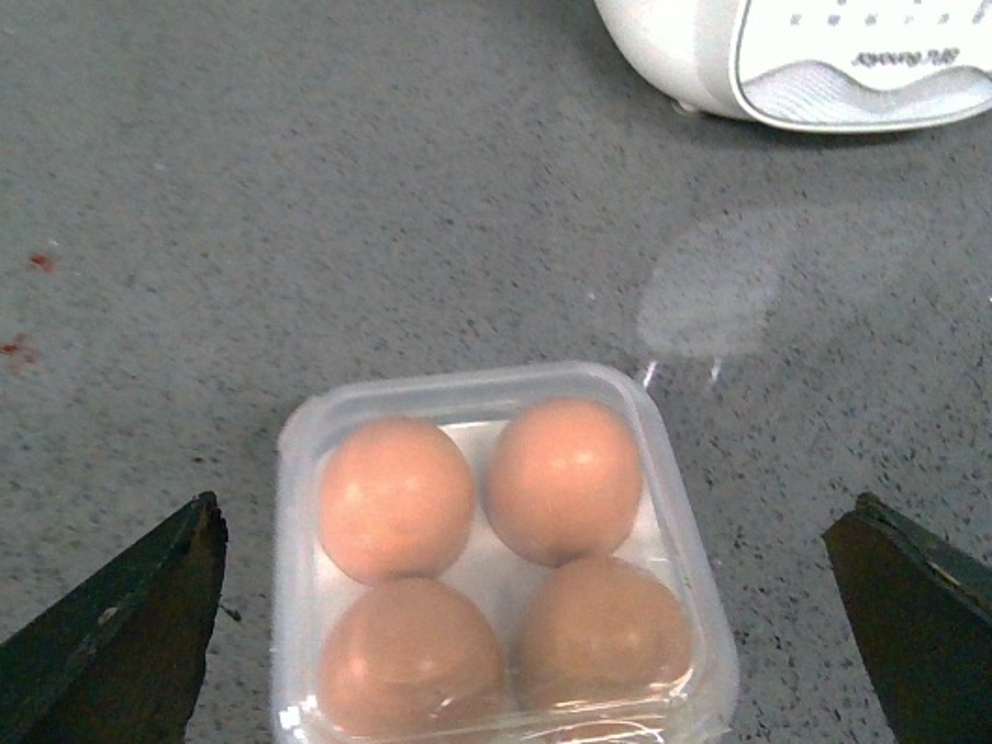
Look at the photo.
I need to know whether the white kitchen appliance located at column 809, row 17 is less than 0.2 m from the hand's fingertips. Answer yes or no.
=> no
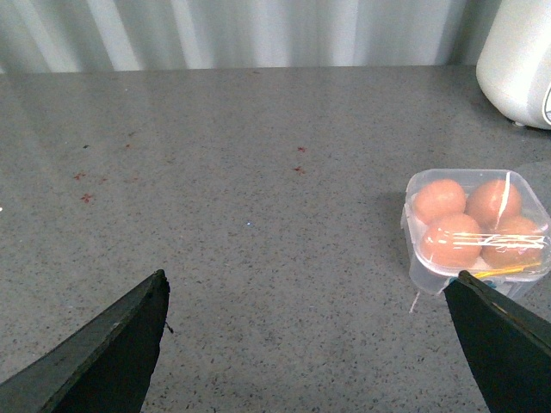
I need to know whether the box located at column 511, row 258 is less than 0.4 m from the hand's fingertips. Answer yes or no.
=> yes
